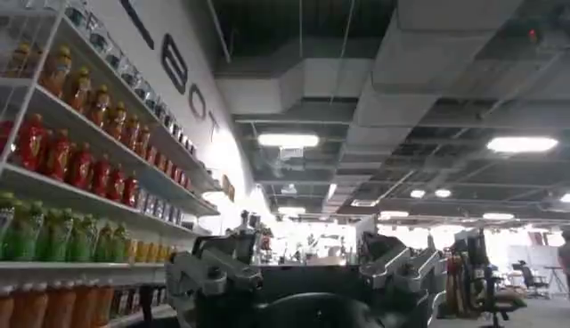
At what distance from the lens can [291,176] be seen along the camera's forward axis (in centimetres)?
297.9

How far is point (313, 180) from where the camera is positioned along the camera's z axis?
2.941 m
